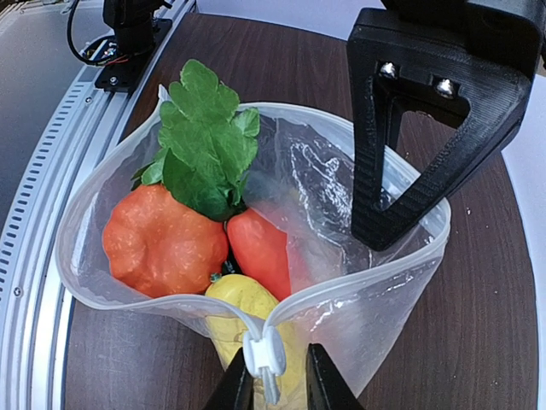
Prompt: I want the one farther from the camera, the spot at pixel x=487, y=325 or the orange pumpkin located at x=158, y=243.
a: the spot at pixel x=487, y=325 b: the orange pumpkin located at x=158, y=243
Response: a

Prompt: Which is further into the scene, the spot at pixel x=271, y=266 or the green leaf located at x=201, y=137?
a: the spot at pixel x=271, y=266 b: the green leaf located at x=201, y=137
Response: a

Prompt: which is nearer, the spot at pixel x=363, y=223 or the spot at pixel x=108, y=231
a: the spot at pixel x=108, y=231 b: the spot at pixel x=363, y=223
Response: b

